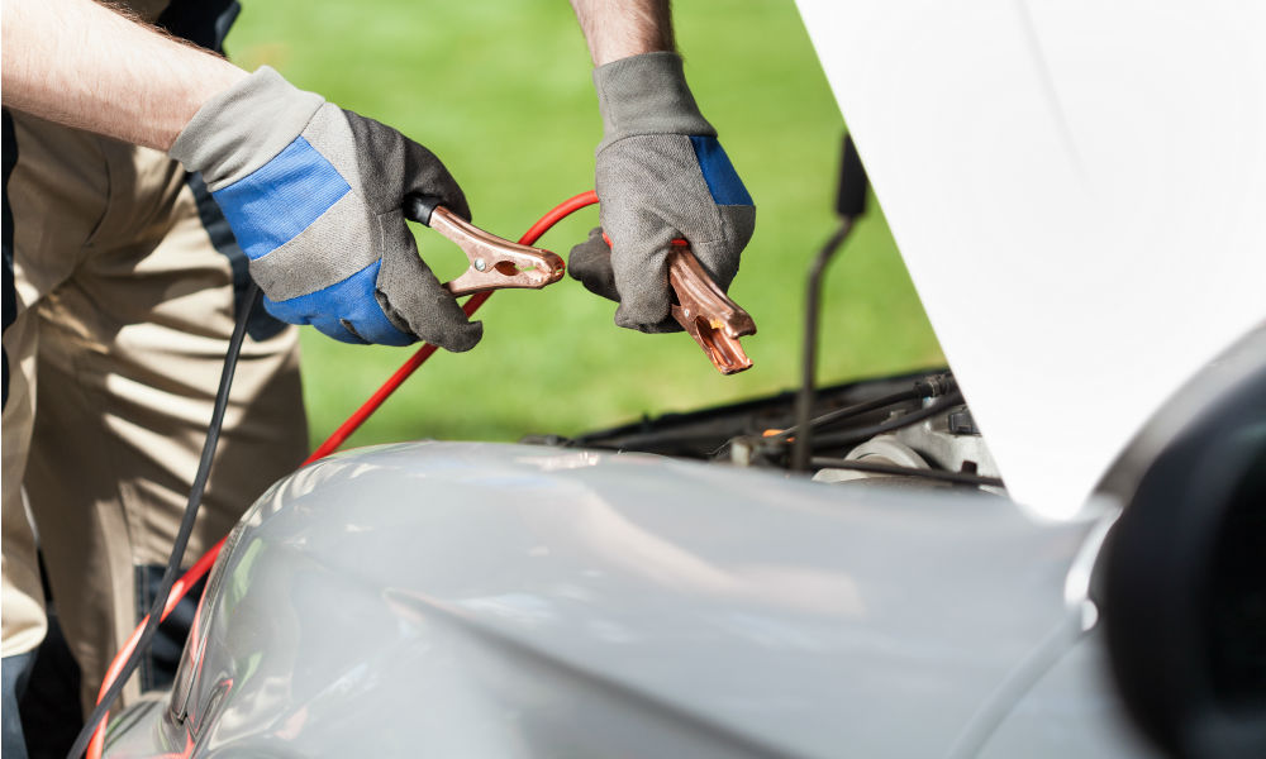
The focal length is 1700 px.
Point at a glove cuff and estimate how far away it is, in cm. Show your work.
Position in the image: (244, 127)
Edges: (185, 165), (314, 92)
Size in the image = √((314 - 185)² + (165 - 92)²) = 148 px
Real size ≈ 8.7 cm
Depth = focal length · real size / size in the image = 1700 · 8.7 / 148 = 99.9 cm
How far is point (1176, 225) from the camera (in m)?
0.719
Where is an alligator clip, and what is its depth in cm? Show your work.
Position in the image: (485, 252)
Edges: (404, 209), (552, 283)
Size in the image = √((552 - 404)² + (283 - 209)²) = 165 px
Real size ≈ 9.7 cm
Depth = focal length · real size / size in the image = 1700 · 9.7 / 165 = 99.9 cm
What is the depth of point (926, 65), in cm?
74.8
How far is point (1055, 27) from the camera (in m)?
0.735
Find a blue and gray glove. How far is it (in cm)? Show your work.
Position in the image: (325, 211)
Edges: (217, 95), (455, 348)
Size in the image = √((455 - 217)² + (348 - 95)²) = 347 px
Real size ≈ 20.4 cm
Depth = focal length · real size / size in the image = 1700 · 20.4 / 347 = 99.9 cm
